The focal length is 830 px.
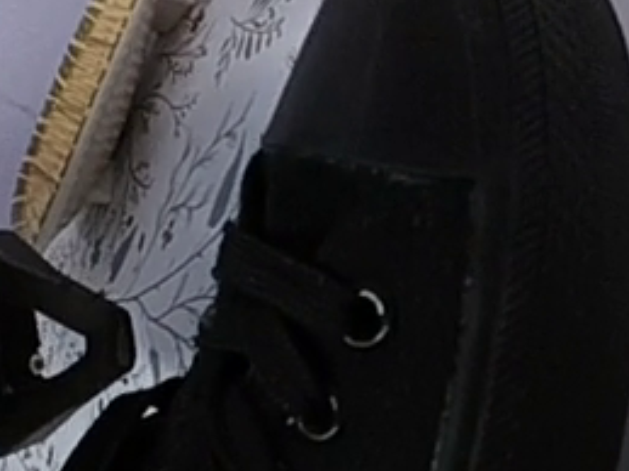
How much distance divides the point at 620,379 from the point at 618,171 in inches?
1.14

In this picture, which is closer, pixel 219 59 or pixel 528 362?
pixel 528 362

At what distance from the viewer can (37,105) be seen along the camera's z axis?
69.1 cm

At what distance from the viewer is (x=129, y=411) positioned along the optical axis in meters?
0.160

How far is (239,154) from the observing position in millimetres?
291

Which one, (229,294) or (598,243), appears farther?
(229,294)

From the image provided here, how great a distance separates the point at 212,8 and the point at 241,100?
101 millimetres

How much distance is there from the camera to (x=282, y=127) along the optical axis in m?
0.144

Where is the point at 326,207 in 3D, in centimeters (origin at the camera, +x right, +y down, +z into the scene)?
(0.2, -0.4, 12.5)

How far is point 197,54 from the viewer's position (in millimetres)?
382

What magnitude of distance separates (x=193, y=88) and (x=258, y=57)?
68mm

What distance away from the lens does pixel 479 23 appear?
114 mm

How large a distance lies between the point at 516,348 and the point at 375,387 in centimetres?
2.2

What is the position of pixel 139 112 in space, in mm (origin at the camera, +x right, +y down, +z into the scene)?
(-94, -66, 438)

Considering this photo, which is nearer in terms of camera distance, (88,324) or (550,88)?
(550,88)

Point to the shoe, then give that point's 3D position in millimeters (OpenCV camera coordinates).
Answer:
(387,447), at (10, 29, 112)

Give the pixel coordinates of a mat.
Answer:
(108, 59)

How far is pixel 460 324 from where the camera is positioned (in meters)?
0.106

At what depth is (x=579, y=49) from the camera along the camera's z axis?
0.112m
